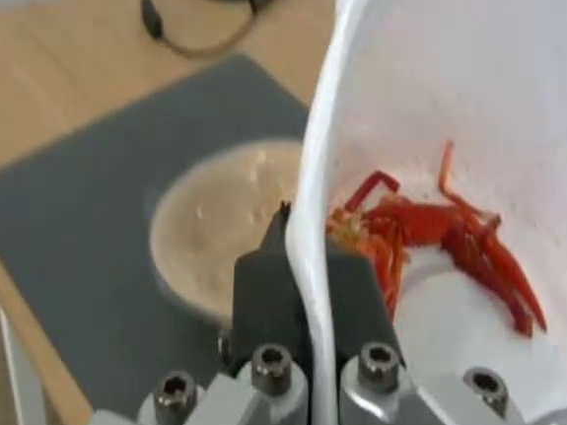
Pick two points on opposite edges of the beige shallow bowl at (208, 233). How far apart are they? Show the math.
True span ≈ 15.5 cm
Edge pixels: (177, 296), (255, 142)
Span in the image = √((255 - 177)² + (296 - 142)²) = 173 px
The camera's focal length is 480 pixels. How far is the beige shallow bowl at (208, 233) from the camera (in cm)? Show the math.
Distance = focal length × true span / span in the image = 480 × 15.5 / 173 = 43.0 cm
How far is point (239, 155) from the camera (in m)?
0.452
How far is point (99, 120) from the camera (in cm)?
55.5
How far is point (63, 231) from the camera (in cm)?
45.9
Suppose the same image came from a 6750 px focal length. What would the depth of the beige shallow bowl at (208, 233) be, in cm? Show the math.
Distance = focal length × true span / span in the image = 6750 × 15.5 / 173 = 604.8 cm
